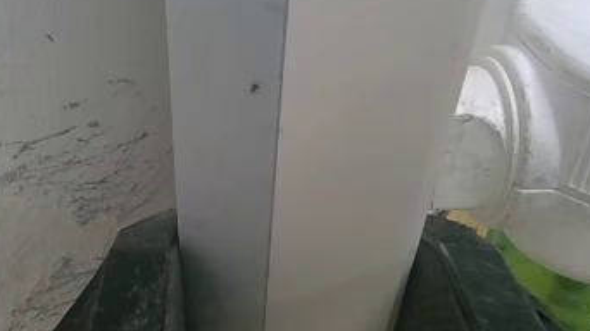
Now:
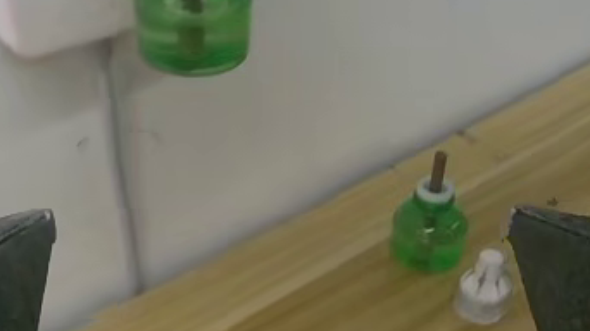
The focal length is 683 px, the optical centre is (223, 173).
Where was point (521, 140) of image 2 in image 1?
hidden
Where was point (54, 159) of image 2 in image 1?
out of view
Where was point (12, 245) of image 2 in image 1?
on the gripper
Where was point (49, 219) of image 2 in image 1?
on the gripper
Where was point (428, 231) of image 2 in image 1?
out of view
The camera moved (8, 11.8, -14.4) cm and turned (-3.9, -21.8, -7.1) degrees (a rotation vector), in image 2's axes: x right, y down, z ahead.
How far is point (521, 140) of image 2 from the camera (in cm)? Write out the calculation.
Match in image 1: hidden, so can't triangulate
Estimated depth: about 52.0 cm
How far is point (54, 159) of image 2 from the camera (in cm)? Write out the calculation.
Match in image 1: out of view, so can't triangulate
Estimated depth: about 33.8 cm
